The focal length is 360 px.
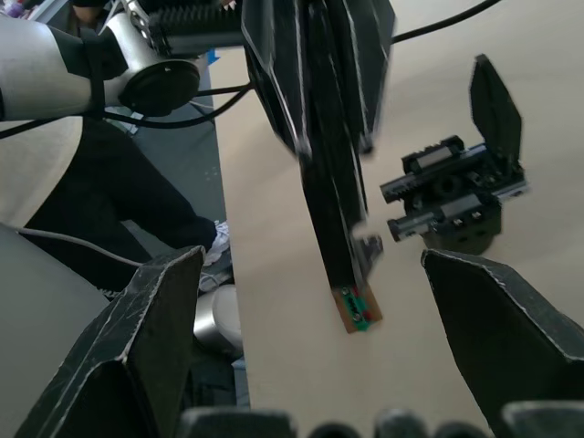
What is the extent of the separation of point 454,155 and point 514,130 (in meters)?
0.041

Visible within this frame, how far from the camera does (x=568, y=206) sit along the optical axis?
22.7 centimetres

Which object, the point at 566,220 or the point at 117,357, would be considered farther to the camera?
the point at 566,220

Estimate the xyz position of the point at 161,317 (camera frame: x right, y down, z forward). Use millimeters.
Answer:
(-27, 19, 70)

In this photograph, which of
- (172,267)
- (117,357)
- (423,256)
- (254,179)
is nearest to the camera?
(117,357)

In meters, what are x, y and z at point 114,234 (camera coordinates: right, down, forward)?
(-0.431, 0.033, 0.846)

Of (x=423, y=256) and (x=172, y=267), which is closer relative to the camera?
(x=172, y=267)

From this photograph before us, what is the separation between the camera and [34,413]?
0.053 m

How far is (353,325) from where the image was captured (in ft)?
0.826

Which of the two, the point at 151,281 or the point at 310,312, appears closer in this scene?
the point at 151,281

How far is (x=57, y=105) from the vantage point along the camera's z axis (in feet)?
0.832

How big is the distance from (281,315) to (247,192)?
0.139 m

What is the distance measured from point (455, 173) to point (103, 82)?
24.9 cm

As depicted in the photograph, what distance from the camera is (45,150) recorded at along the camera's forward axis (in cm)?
72.4

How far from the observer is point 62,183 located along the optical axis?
2.508 ft

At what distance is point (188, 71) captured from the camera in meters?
0.272

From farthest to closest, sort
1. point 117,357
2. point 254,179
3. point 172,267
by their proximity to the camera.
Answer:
1. point 254,179
2. point 172,267
3. point 117,357

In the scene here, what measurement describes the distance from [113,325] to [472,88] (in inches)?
6.56

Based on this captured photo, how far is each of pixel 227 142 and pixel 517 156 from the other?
0.319m

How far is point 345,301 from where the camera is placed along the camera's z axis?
247mm

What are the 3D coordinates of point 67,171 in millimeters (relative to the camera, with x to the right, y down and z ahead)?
(-503, -108, 778)

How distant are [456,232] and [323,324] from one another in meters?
0.123

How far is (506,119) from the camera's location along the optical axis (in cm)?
16.0
